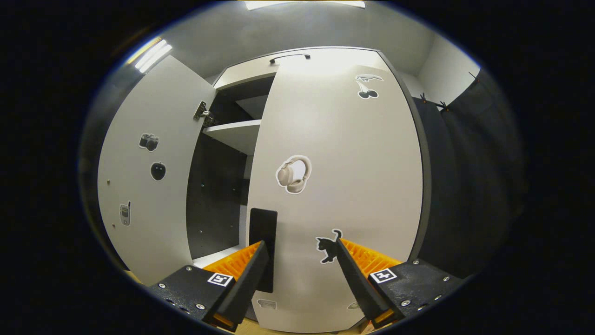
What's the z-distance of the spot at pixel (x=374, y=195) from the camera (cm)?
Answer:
I'd say 17.3 cm.
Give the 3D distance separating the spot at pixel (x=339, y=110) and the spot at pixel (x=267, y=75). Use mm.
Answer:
That's roughly 238 mm.
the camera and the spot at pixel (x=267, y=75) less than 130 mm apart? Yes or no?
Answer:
no
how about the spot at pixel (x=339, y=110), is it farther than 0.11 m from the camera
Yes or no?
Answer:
yes
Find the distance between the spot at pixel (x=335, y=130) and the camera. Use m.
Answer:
The depth is 0.203 m.
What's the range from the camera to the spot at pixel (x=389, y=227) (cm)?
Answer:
The camera is 15.8 cm from the spot at pixel (x=389, y=227).
